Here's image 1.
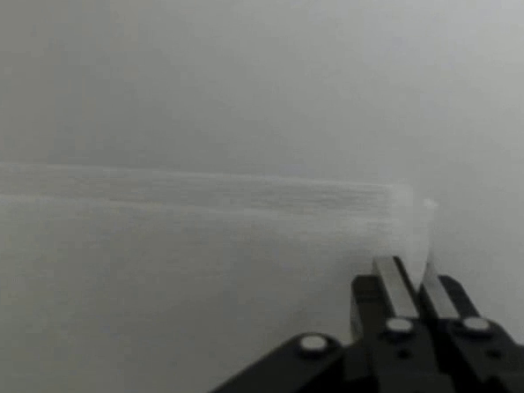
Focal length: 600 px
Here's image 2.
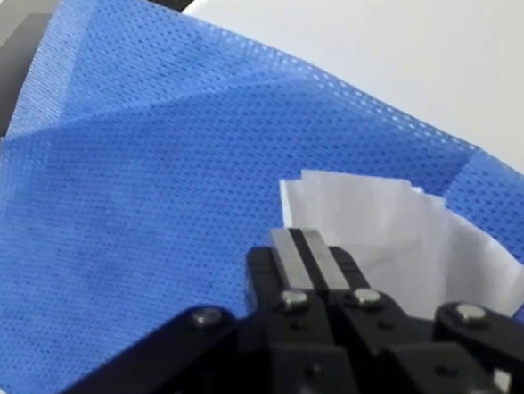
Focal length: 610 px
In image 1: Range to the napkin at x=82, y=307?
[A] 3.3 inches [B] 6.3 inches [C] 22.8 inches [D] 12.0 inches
B
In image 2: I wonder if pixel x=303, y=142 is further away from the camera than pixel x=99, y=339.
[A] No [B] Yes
A
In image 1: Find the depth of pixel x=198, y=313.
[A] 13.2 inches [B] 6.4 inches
B
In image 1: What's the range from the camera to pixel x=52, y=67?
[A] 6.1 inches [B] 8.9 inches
A
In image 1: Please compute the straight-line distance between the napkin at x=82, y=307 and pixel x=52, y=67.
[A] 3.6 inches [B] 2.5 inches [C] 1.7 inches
B
